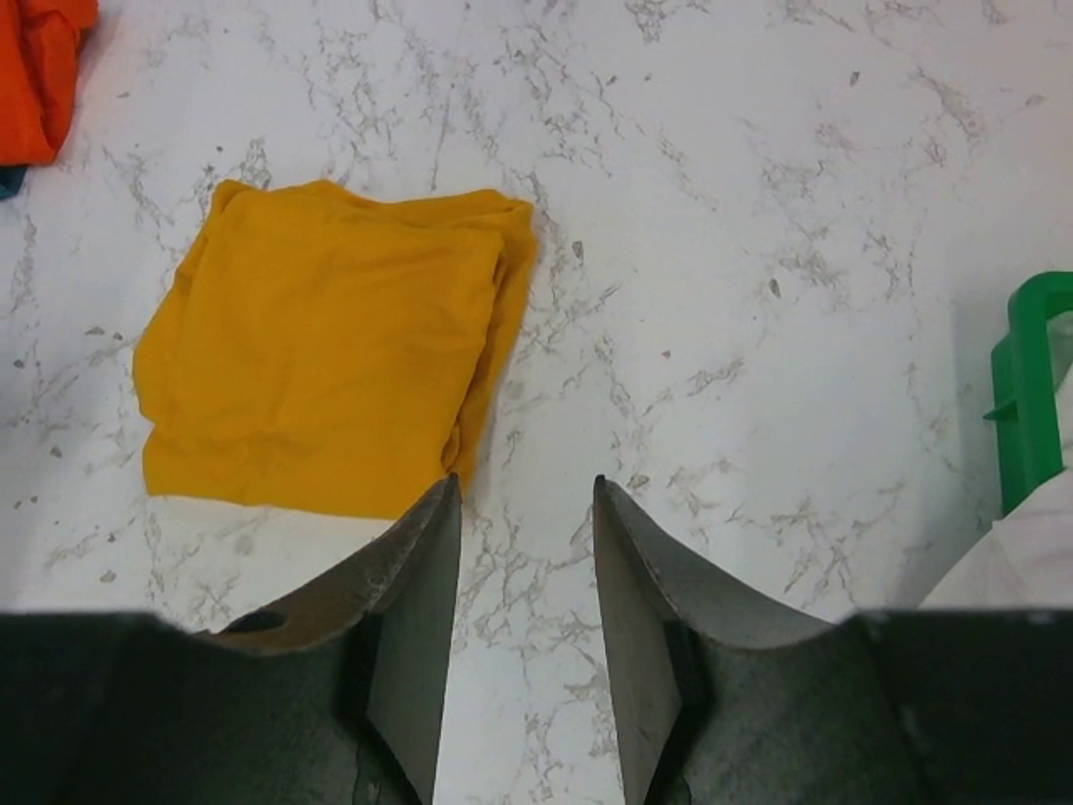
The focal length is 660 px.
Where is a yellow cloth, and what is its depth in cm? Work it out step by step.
Pixel: (322, 353)
Edges: (144, 336), (505, 358)
Apparent span = √((505 − 144)² + (358 − 336)²) = 362 px
Real span ≈ 24.4 cm
Depth = focal length × real span ÷ apparent span = 660 × 24.4 ÷ 362 = 44.5 cm
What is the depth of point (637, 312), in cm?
41.7
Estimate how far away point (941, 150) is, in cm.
42.3
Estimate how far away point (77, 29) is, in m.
0.559
